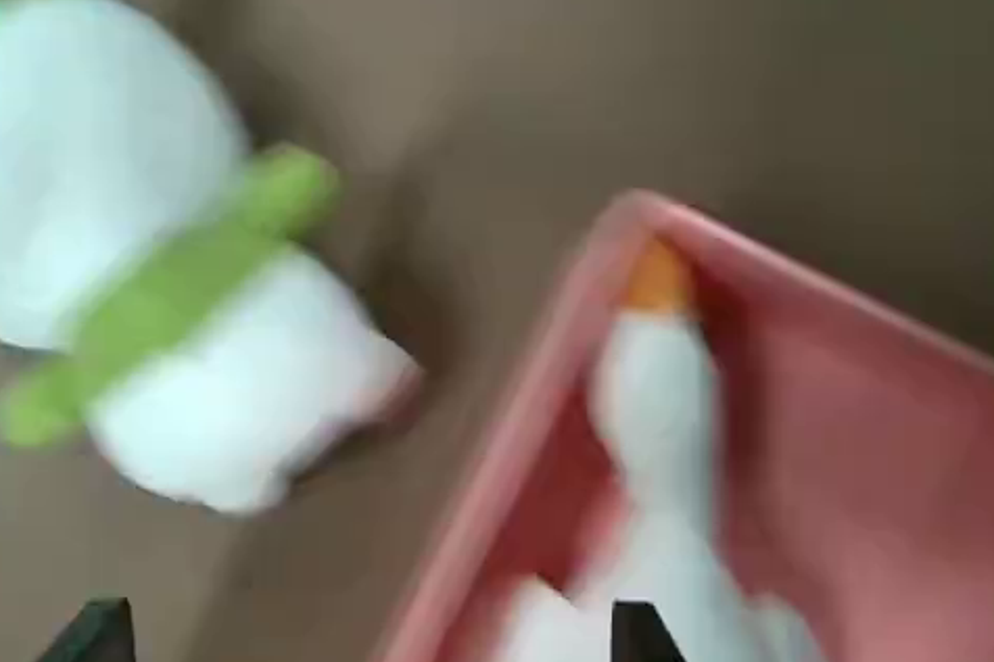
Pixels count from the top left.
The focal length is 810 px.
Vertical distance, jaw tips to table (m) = 0.217
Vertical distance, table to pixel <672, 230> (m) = 0.097
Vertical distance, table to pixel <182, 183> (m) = 0.075
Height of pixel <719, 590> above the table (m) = 0.109
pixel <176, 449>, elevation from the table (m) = 0.072
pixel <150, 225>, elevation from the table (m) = 0.083
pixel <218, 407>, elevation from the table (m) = 0.076
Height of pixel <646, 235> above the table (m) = 0.091
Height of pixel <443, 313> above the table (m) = 0.000
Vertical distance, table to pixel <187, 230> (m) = 0.077
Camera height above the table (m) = 0.369
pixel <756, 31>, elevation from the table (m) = 0.000
